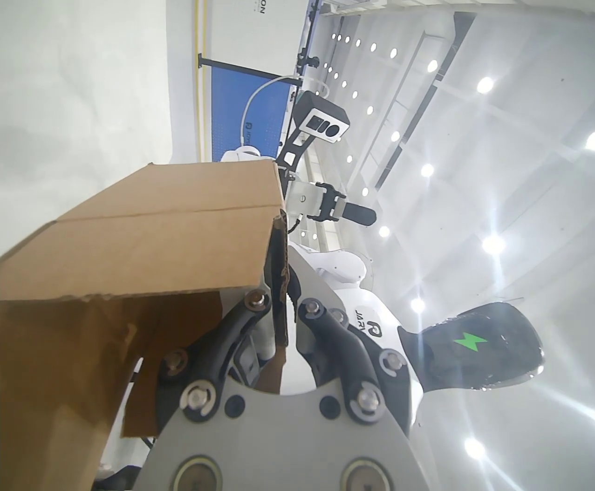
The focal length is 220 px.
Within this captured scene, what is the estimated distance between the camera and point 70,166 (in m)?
0.262

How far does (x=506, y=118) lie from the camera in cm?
369.2

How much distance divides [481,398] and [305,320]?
16.044 ft

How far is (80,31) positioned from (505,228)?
16.965ft

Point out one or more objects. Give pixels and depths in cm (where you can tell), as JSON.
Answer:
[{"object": "blue panel", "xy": [222, 116], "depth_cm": 280.7}, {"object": "carton", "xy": [138, 242]}]

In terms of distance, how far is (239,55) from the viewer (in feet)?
7.750

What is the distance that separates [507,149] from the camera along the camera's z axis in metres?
3.722

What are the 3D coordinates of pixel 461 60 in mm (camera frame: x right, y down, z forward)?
(3154, -3550, 4146)

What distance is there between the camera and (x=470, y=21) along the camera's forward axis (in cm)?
385.8

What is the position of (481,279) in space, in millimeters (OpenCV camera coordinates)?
(3232, 592, 3944)

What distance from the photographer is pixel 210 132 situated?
294.8 centimetres

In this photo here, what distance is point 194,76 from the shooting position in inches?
95.55

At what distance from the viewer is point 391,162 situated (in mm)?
5602

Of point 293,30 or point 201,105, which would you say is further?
point 201,105

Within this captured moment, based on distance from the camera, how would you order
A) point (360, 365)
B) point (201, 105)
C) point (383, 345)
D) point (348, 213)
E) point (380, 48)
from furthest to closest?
point (380, 48)
point (201, 105)
point (383, 345)
point (348, 213)
point (360, 365)

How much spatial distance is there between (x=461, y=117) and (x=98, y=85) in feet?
18.870

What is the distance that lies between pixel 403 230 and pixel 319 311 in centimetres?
562.4

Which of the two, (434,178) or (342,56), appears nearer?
(434,178)
